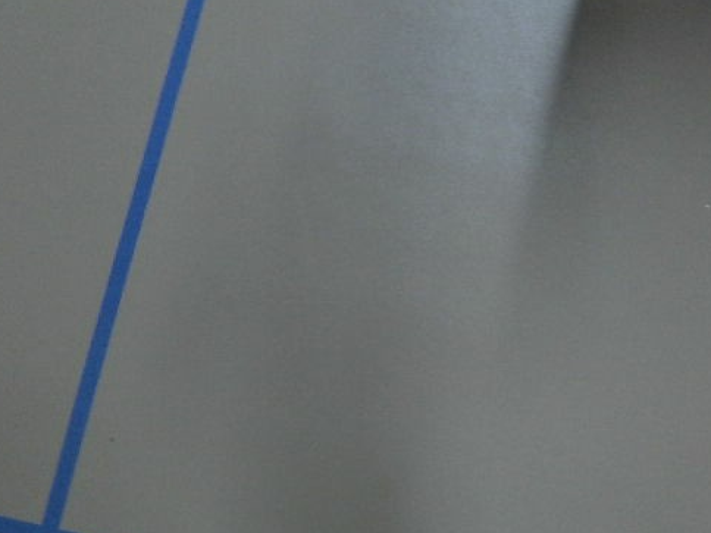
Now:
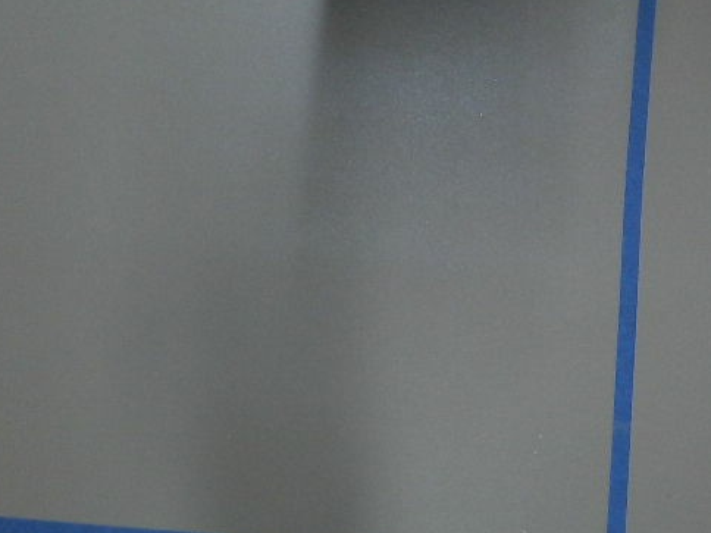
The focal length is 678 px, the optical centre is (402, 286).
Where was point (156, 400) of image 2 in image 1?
[280, 444]
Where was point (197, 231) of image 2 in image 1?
[332, 279]
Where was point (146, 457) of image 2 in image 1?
[266, 500]
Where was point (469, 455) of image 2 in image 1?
[587, 529]
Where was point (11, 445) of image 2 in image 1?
[135, 476]
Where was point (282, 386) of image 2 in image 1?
[405, 442]
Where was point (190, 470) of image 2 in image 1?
[308, 517]
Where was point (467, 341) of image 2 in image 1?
[593, 414]
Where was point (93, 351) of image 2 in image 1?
[222, 390]
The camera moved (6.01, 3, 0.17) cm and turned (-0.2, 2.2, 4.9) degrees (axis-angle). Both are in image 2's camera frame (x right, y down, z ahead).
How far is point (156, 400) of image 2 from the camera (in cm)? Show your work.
Match in image 1: (280, 444)
Lens distortion: small
Corrected for the turn = (280, 444) rotated by (0.2, -2.2, -4.9) degrees = (267, 454)
Shift in x = 267 - 156 = 111 px
Pixels from centre = 267 - 402 = -135 px
Depth = (focal length * move right - pixels from centre * move ahead) / shift = (678 * 6.01 - (-135) * 0.17) / 111 = (4074.78 - (-22.95)) / 111 = 4097.73 / 111 = 36.9 cm
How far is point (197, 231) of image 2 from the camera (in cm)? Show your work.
Match in image 1: (332, 279)
Lens distortion: small
Corrected for the turn = (332, 279) rotated by (0.2, -2.2, -4.9) degrees = (305, 284)
Shift in x = 305 - 197 = 108 px
Pixels from centre = 305 - 402 = -97 px
Depth = (focal length * move right - pixels from centre * move ahead) / shift = (678 * 6.01 - (-97) * 0.17) / 108 = (4074.78 - (-16.49)) / 108 = 4091.27 / 108 = 37.9 cm
